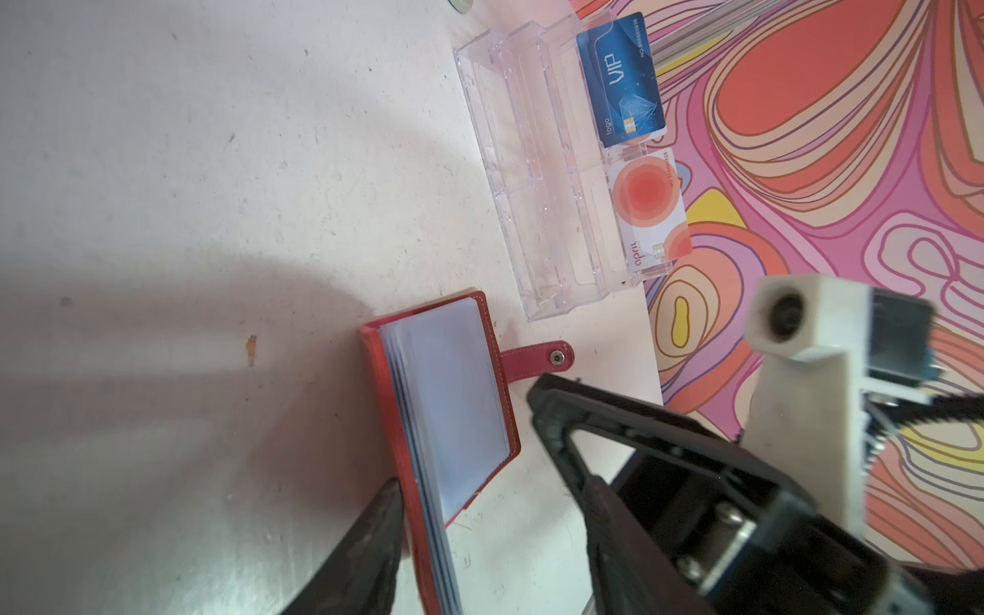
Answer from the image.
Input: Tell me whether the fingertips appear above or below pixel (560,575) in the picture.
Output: above
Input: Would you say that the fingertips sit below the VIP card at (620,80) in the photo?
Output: yes
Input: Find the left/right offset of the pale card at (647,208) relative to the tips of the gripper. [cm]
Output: right by 13 centimeters
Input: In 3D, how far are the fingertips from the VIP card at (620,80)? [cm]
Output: about 31 centimeters
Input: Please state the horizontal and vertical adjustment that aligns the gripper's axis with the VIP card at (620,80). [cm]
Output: right by 11 centimeters, then up by 11 centimeters
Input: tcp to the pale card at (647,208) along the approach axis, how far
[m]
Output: about 0.23 meters
